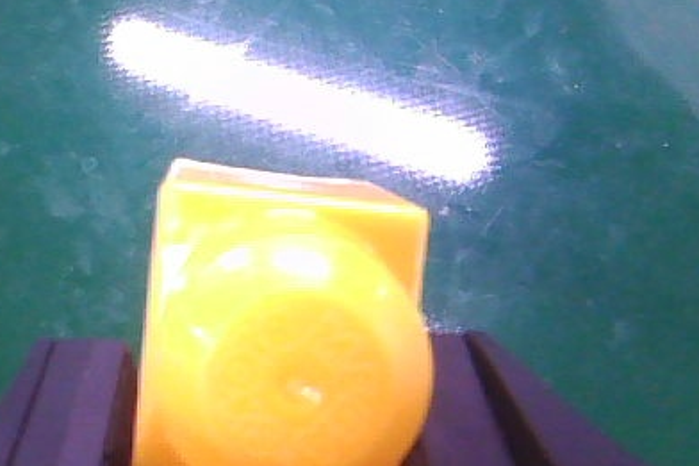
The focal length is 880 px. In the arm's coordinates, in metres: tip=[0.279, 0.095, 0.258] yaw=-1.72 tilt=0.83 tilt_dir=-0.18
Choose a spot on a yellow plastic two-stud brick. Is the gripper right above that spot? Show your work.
Yellow plastic two-stud brick: at (286, 304)
Going straight down, the gripper lands at: (260, 386)
Error right in the picture ~ 0.001 m
Error up in the picture ~ 0.001 m
Picture right, in the arm's axes = (cos(yaw), sin(yaw)) = (cos(-1.72), sin(-1.72)) = (-0.149, -0.989)
Picture up, in the arm's axes = (-sin(yaw), cos(yaw)) = (0.989, -0.149)
Move = error right * picture right + error up * picture up = 0.001 * (-0.149, -0.989) + 0.001 * (0.989, -0.149) = (0.001, -0.001) m
Target = tip + move = (0.279, 0.095) + (0.001, -0.001) = (0.280, 0.094) m
Distance to move = sqrt(0.001**2 + (-0.001)**2) = 0.001 m
Lined up (within 0.02 m)? 0.001 < 0.02, so yes
